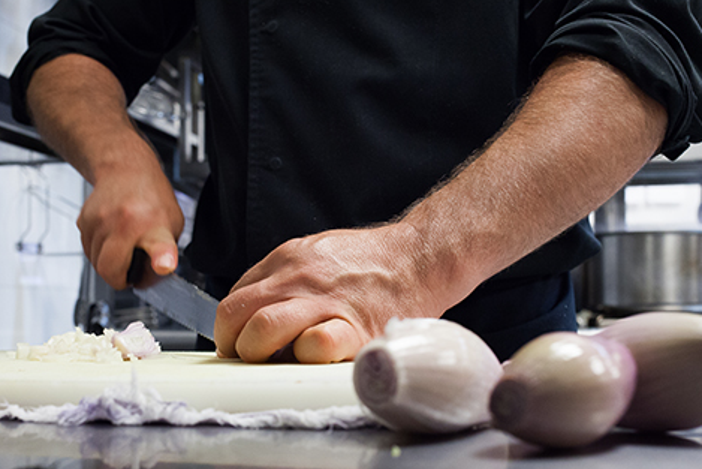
Farther one, the whole onion seen at (427, 376) or the chef's knife seen at (172, 295)?
=> The chef's knife.
For point (47, 90) and point (108, 207), which is farther from the camera?
=> Point (47, 90).
Would you say point (427, 71) lies more than 480 mm from where the camera is? Return a boolean.
=> True
Please tell me the depth of point (235, 144) as seen from the camera.
=> 1203 mm.
how far is it the chef's knife seen at (172, 295) to the whole onion seen at (427, 376)
=> 551 mm.
Could you tell me how far apart point (108, 207) and point (47, 90) really are?
=> 277 mm.
Distance, point (235, 144) to point (427, 71)?
=> 240 mm.
